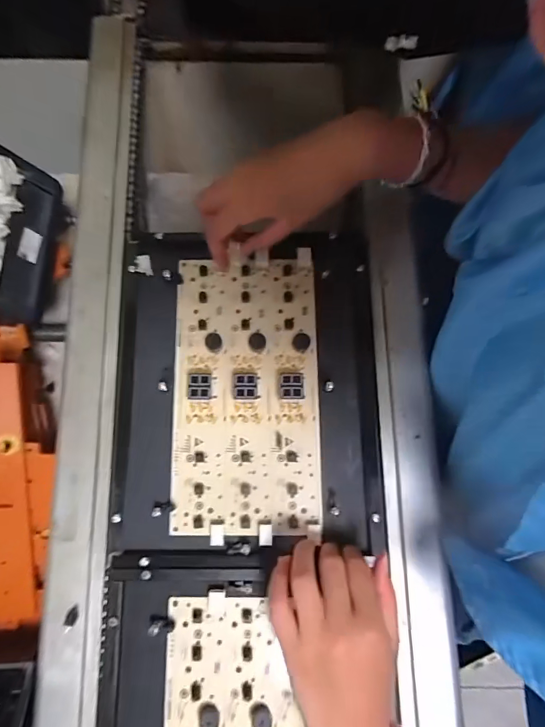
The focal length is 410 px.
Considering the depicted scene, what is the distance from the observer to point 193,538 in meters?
0.341

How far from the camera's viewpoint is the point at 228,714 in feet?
1.007

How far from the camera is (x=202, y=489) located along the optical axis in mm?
346

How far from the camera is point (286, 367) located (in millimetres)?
387

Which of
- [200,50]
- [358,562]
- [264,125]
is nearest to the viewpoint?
[358,562]

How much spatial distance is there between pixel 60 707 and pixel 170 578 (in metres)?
0.125

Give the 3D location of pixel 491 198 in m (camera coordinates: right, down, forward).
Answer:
(0.174, -0.131, 0.351)

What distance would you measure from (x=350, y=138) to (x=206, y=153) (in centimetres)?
45.3

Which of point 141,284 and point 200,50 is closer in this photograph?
point 141,284

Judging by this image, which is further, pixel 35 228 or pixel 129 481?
pixel 35 228

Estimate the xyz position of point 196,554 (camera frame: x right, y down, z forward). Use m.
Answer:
(-0.065, 0.162, 0.332)

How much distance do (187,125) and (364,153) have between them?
438 mm

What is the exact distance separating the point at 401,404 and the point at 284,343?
4.74 inches

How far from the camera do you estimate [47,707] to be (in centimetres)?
29.1

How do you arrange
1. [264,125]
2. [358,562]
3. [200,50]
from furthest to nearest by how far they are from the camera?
[264,125] → [200,50] → [358,562]

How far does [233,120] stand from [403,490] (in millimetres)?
577

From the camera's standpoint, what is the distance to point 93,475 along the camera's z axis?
0.341m

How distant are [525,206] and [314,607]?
1.024 ft

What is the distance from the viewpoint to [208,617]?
12.78 inches

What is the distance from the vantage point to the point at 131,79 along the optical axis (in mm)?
467

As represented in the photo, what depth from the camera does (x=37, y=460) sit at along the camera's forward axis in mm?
352

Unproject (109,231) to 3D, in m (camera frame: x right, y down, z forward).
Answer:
(-0.162, -0.127, 0.404)

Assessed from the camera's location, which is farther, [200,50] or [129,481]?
[200,50]
